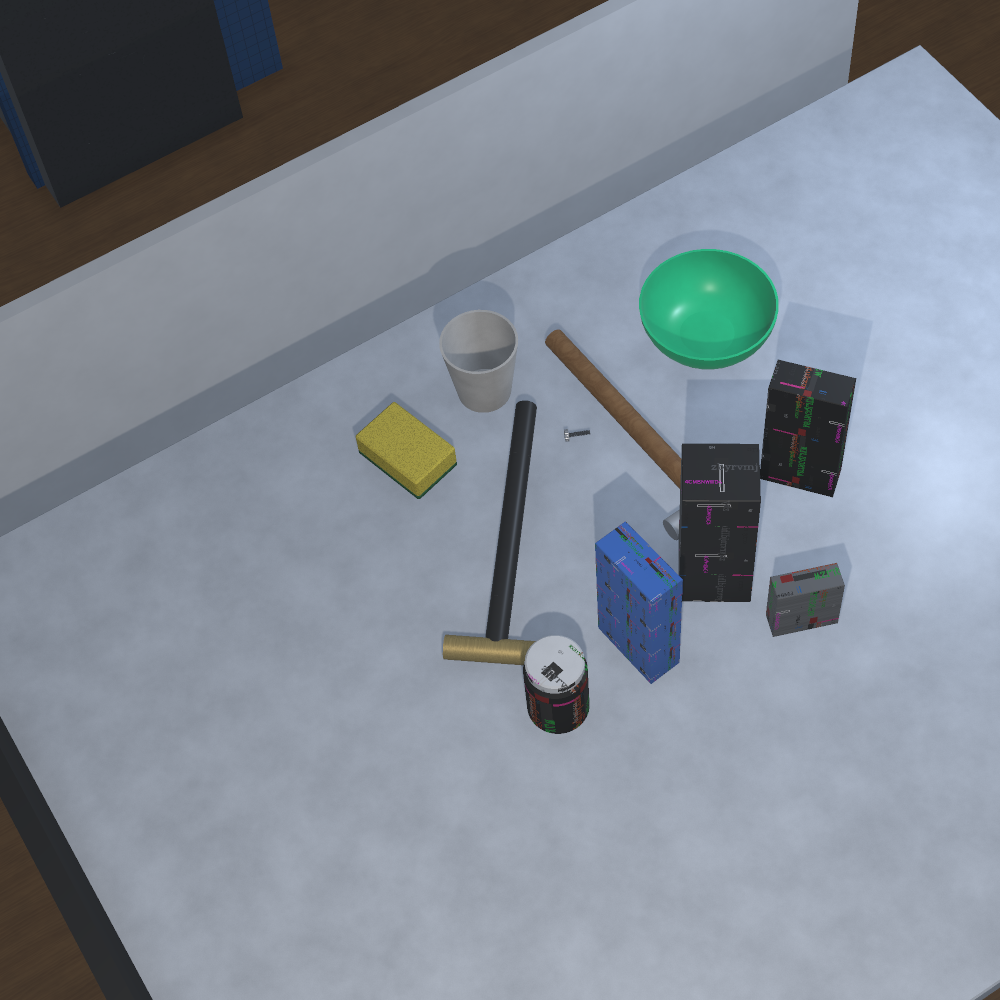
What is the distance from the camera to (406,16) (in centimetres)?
361.7

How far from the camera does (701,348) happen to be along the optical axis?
2.290 metres

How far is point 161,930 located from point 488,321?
2.526ft

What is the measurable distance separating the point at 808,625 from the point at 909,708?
0.453 ft

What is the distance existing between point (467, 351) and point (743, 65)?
0.635 meters

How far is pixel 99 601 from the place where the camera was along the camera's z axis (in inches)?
85.27

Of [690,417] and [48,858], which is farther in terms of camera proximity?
[690,417]

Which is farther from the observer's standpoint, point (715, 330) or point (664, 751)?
point (715, 330)

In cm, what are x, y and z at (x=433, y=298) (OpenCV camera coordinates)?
(-8.9, -27.0, 259.1)

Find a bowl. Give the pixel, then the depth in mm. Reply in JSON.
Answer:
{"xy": [708, 308], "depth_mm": 2319}

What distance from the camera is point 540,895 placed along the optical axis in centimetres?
195.6

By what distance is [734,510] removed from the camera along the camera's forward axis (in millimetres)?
1951

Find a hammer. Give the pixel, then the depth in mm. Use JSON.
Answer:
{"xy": [505, 558], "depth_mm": 2133}

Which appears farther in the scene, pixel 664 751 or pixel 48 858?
pixel 664 751

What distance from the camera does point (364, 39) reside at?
11.788 feet

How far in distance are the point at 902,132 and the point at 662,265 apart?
15.87 inches

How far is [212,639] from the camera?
83.93 inches

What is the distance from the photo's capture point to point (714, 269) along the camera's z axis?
2.311 metres

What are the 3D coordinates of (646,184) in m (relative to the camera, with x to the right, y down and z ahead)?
(0.202, -0.435, 2.670)
